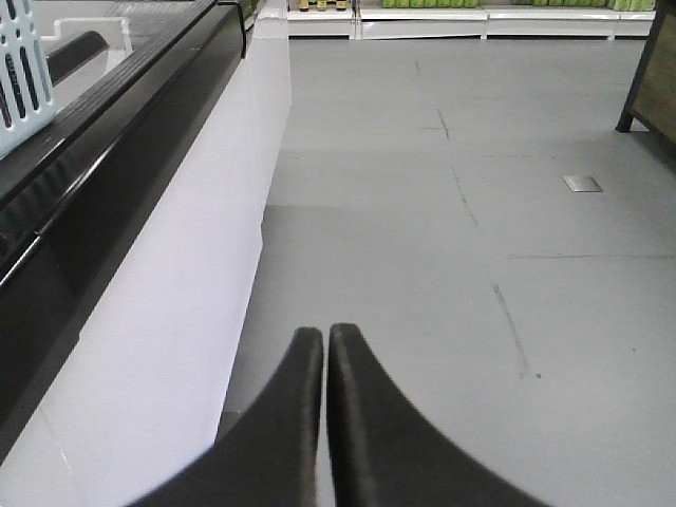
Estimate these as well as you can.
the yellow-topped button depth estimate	not in frame
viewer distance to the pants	can't see any pants
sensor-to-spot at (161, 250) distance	50.5 centimeters
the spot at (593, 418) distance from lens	116.1 centimeters
